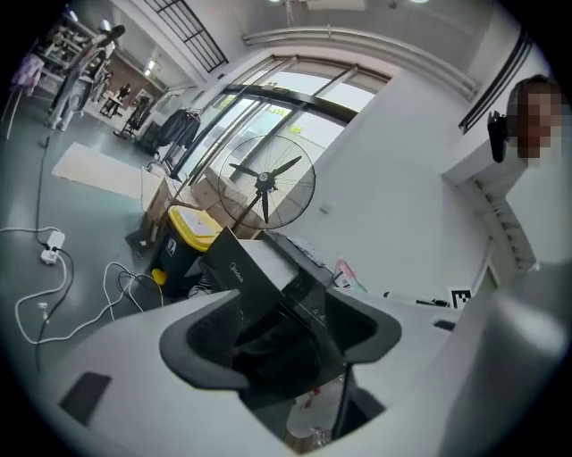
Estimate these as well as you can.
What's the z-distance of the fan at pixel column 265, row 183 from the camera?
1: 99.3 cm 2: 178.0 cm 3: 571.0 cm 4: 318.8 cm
1
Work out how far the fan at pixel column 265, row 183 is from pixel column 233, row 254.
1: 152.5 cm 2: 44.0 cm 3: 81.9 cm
3
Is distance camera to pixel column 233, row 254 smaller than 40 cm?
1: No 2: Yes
2
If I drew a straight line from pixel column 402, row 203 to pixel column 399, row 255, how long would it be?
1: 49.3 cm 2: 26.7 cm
1
